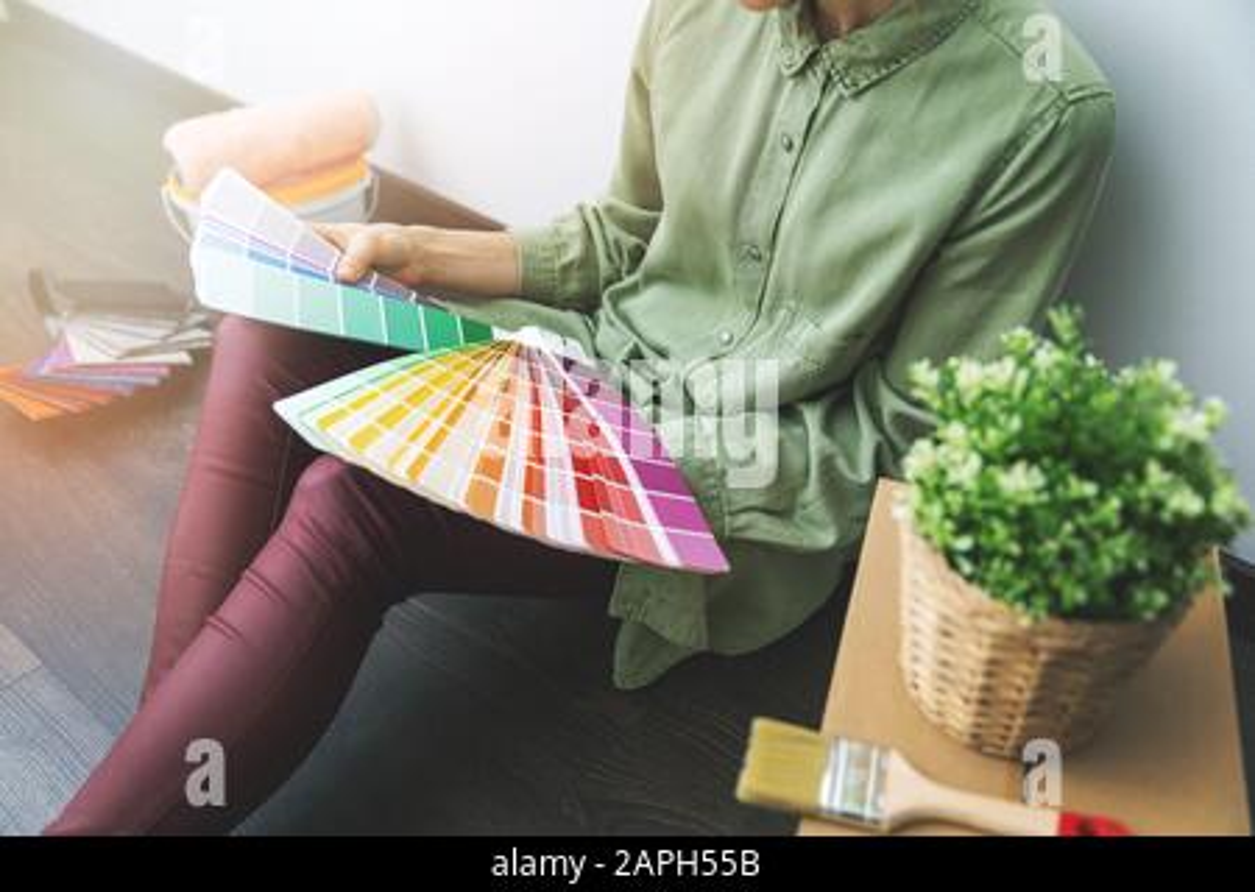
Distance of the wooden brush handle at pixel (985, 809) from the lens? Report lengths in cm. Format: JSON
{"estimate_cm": 91.6}
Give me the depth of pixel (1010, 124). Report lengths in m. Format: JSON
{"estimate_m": 1.133}
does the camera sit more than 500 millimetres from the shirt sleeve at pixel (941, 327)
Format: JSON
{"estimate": true}
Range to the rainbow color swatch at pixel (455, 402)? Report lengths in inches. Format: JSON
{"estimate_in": 45.8}
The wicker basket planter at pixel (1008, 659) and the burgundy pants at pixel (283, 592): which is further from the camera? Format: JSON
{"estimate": "burgundy pants"}
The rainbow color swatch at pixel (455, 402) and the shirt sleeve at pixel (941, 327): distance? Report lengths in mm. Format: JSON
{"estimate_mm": 349}
